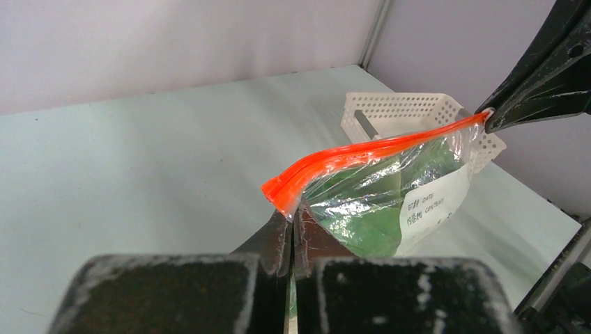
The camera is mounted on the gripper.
Query: Give me the depth of the surface at (534, 138).
a) 42cm
b) 70cm
Result: b
Query: Judging by depth only, is the zipper near (362, 154) nearer to the viewer than the white label near (431, 204)?
a) No
b) Yes
Result: b
Query: Can you tell how far the surface at (489, 110) is from the camera?
a) 47cm
b) 26cm
Result: b
Query: Is the surface at (1, 133) less than 31cm away from where the picture was taken?
a) No
b) Yes
Result: a
Query: Which one is more distant from the lens: the surface at (557, 160) or the surface at (369, 248)?
a) the surface at (557, 160)
b) the surface at (369, 248)
Result: a
